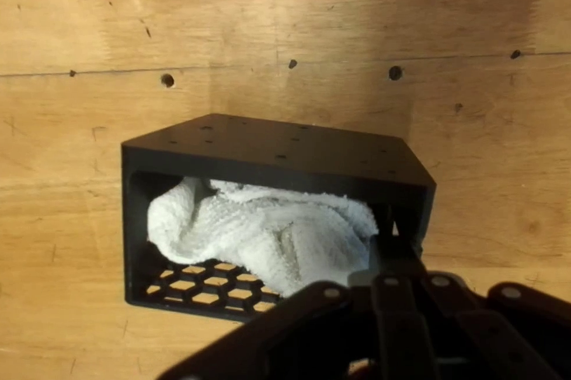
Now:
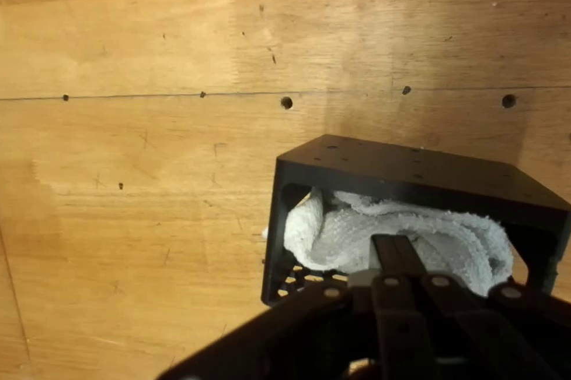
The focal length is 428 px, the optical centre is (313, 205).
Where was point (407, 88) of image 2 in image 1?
[293, 62]
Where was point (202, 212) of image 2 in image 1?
[87, 203]
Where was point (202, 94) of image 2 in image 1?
[71, 73]
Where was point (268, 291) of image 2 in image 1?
[130, 289]
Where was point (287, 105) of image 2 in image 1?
[168, 82]
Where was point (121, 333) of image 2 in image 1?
[13, 339]
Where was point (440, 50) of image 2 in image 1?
[323, 20]
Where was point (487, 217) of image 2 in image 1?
[345, 197]
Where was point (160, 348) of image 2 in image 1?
[58, 352]
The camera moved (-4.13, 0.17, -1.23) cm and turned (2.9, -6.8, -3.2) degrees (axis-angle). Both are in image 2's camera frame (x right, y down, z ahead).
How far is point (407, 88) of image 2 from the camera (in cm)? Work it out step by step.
Match in image 1: (293, 62)
Lens distortion: small
Corrected for the turn = (293, 62) rotated by (-2.9, 6.8, 3.2) degrees = (351, 86)
Parallax in x = 351 - 407 = -56 px
Pixels from centre = 351 - 313 = 38 px
Depth = (focal length * move right - pixels from centre * move ahead) / parallax = (428 * (-4.13) - 38 * (-1.23)) / (-56) = (-1767.64 - (-46.74)) / (-56) = -1720.9 / (-56) = 30.7 cm
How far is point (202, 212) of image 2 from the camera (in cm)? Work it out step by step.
Match in image 1: (87, 203)
Lens distortion: small
Corrected for the turn = (87, 203) rotated by (-2.9, 6.8, 3.2) degrees = (148, 214)
Parallax in x = 148 - 202 = -54 px
Pixels from centre = 148 - 313 = -165 px
Depth = (focal length * move right - pixels from centre * move ahead) / parallax = (428 * (-4.13) - (-165) * (-1.23)) / (-54) = (-1767.64 - 202.95) / (-54) = -1970.59 / (-54) = 36.5 cm
